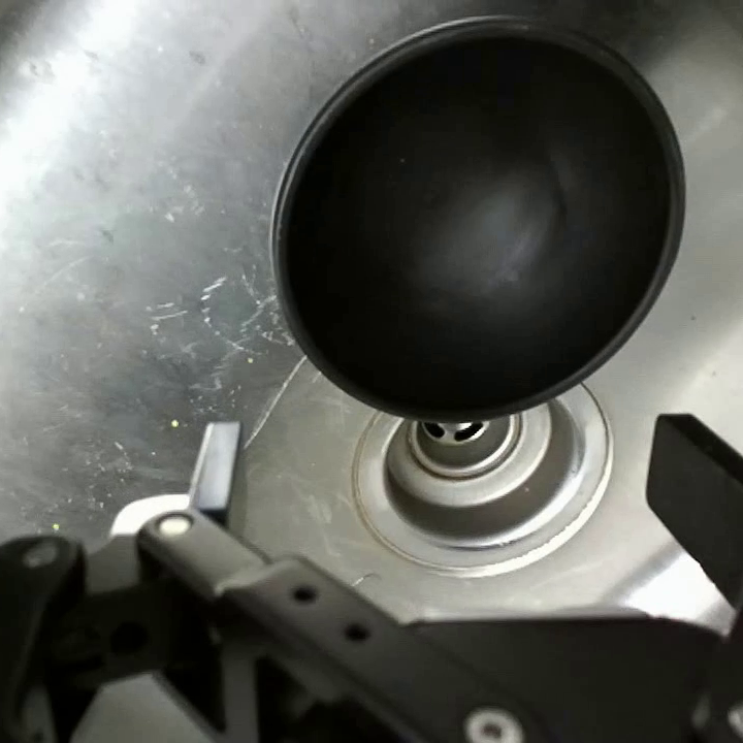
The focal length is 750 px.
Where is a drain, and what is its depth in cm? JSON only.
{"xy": [476, 491], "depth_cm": 37.1}
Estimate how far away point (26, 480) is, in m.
0.314
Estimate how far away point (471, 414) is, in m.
0.254
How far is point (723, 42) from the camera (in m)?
0.258
